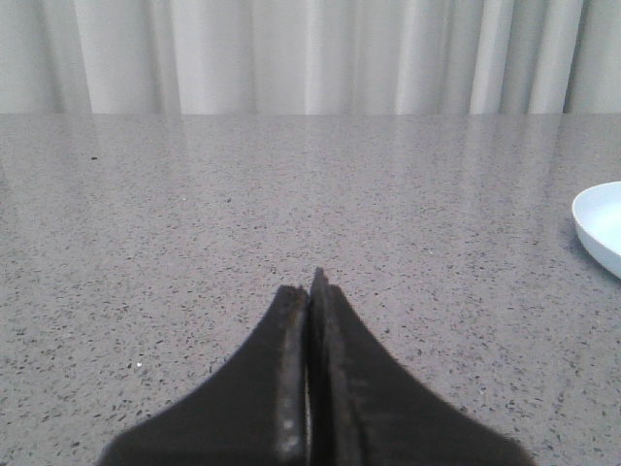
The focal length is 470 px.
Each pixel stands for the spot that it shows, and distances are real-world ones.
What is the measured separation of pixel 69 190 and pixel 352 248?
0.264m

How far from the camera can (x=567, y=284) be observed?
0.916ft

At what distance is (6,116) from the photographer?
0.683m

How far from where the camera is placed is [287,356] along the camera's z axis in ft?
0.261

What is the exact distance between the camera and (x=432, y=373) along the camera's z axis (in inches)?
8.47

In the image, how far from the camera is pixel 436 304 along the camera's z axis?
0.861ft

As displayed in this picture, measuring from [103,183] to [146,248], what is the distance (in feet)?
0.478

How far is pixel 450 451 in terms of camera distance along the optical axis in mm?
55

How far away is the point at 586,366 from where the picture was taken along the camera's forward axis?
0.718 feet

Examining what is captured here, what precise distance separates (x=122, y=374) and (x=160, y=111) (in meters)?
0.578

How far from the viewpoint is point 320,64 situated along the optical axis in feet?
2.197

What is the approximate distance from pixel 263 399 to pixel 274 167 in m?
0.418

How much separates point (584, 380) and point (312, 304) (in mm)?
164

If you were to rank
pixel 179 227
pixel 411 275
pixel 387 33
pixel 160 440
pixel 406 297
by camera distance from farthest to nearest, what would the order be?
pixel 387 33, pixel 179 227, pixel 411 275, pixel 406 297, pixel 160 440

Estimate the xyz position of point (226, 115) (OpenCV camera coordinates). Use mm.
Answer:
(-125, -141, 700)

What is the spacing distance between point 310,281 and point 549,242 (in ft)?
0.560

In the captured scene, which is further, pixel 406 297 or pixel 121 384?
pixel 406 297

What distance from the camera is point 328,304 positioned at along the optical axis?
0.333 ft

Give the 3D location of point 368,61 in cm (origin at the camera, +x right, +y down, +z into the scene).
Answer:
(8.2, -21.5, 68.5)

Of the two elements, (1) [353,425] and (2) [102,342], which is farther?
(2) [102,342]

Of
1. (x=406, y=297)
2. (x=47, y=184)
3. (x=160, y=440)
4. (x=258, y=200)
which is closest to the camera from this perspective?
(x=160, y=440)

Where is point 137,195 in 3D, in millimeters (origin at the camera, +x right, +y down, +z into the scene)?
(-150, -14, 411)

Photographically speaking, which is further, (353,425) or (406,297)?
(406,297)
